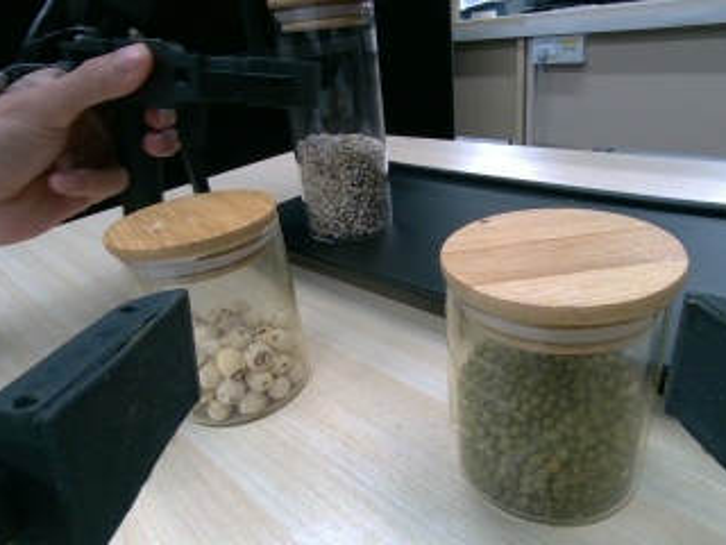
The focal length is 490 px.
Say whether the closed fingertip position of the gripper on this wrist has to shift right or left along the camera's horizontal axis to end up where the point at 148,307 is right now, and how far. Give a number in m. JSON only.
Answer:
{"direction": "left", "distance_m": 0.049}

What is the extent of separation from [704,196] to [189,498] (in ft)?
1.528

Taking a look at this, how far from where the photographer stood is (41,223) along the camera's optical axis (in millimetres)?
288

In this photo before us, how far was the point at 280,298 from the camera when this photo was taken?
0.239 metres

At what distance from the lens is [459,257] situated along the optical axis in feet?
0.554

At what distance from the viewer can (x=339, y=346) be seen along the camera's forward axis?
11.46 inches

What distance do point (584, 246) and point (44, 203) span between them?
28.2 cm

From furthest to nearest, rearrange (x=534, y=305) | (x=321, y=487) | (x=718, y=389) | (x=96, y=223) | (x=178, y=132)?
(x=96, y=223)
(x=178, y=132)
(x=321, y=487)
(x=534, y=305)
(x=718, y=389)

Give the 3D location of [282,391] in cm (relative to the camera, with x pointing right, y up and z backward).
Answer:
(-4.0, -5.9, -24.8)

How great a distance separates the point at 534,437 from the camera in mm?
160

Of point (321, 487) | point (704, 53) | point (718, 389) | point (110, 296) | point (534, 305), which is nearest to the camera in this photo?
point (718, 389)

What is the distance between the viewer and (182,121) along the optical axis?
0.283m

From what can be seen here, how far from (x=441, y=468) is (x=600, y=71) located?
1929 millimetres

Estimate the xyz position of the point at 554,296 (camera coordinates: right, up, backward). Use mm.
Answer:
(56, -7, -140)

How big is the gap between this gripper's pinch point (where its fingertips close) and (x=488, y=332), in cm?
4.9

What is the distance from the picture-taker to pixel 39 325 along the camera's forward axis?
1.175 feet

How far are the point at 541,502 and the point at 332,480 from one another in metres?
0.084

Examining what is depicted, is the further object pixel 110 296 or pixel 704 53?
pixel 704 53

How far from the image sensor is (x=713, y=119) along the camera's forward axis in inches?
62.18

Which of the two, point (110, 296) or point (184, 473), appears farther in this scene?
point (110, 296)

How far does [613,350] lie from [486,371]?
0.039 m

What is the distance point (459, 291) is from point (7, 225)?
0.259 metres

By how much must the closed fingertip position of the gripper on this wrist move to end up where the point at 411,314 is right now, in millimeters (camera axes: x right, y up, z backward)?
(18, -20, -200)

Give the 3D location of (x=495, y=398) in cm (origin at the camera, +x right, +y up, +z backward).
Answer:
(4.4, -4.2, -16.2)

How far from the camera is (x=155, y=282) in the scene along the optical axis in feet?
0.685

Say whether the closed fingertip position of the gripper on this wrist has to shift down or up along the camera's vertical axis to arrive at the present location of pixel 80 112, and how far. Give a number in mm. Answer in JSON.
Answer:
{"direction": "up", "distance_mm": 88}
